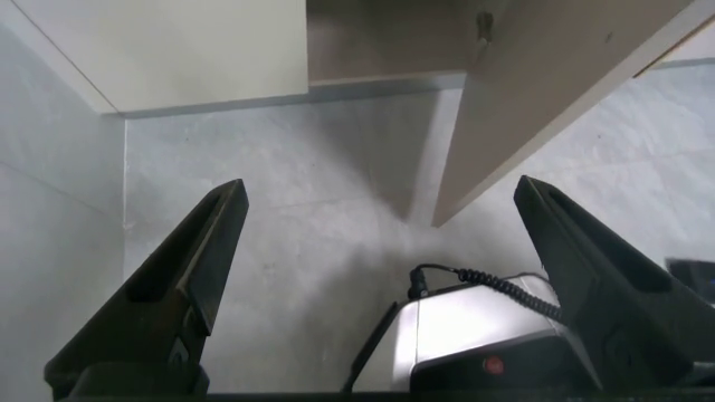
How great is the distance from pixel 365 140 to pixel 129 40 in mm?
538

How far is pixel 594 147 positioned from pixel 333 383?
3.009 ft

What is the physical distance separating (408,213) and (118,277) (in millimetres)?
652

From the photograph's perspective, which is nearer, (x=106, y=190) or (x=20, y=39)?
(x=20, y=39)

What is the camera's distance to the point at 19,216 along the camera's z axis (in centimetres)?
50.9

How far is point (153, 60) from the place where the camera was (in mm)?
635

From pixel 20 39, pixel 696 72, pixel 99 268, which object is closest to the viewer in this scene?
pixel 20 39

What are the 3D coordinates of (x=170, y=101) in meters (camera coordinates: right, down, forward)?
(-0.392, -0.215, 0.745)

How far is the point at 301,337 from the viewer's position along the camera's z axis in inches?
30.07

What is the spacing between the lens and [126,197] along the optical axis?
822mm

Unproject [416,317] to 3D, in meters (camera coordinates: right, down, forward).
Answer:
(0.087, 0.172, 0.552)

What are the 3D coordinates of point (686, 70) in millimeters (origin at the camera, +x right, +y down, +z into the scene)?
(1023, -419, 1121)

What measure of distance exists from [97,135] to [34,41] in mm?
211

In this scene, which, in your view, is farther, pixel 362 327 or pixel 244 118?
pixel 244 118

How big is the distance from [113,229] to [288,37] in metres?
0.540

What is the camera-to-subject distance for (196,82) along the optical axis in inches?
27.90

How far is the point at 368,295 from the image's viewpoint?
0.806 meters

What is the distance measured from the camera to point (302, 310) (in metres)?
0.782

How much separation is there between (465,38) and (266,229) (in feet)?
2.144

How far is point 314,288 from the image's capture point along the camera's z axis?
0.799 m

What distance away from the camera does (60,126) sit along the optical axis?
615 mm

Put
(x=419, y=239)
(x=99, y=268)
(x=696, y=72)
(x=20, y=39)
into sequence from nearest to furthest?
(x=20, y=39), (x=99, y=268), (x=419, y=239), (x=696, y=72)

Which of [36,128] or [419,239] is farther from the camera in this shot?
[419,239]
